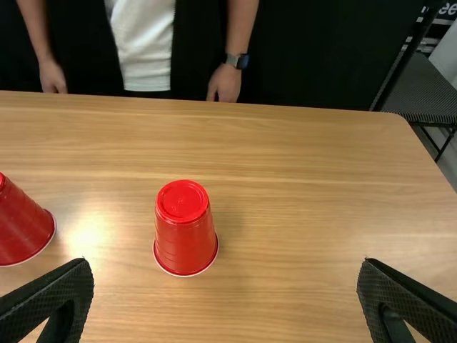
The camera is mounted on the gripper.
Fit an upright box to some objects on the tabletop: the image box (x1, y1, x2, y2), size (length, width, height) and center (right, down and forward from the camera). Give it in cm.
1. red plastic cup: [153, 180, 219, 277]; [7.7, 7.4, 11.5]; [-5.3, 8.2, 36.0] cm

